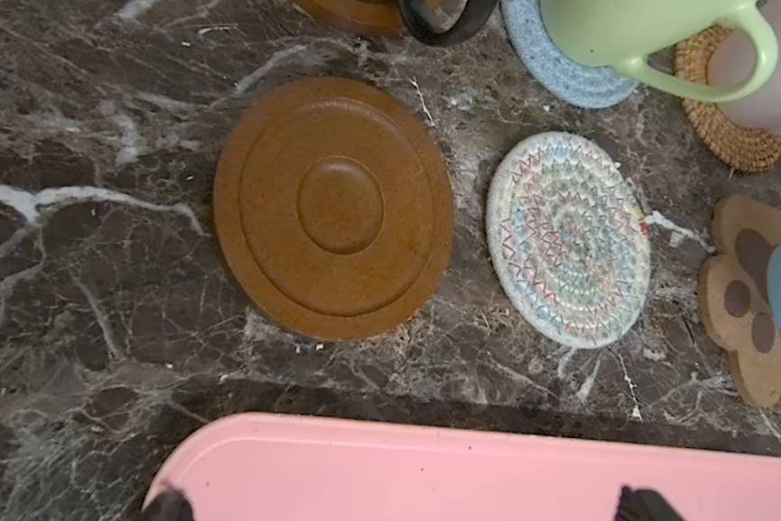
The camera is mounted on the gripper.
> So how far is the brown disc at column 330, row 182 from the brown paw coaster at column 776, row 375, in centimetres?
approximately 29.1 centimetres
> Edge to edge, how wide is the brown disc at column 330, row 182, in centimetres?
approximately 10.7 centimetres
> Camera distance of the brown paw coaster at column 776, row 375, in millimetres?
approximately 361 millimetres
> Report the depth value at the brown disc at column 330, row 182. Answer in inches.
approximately 10.5 inches
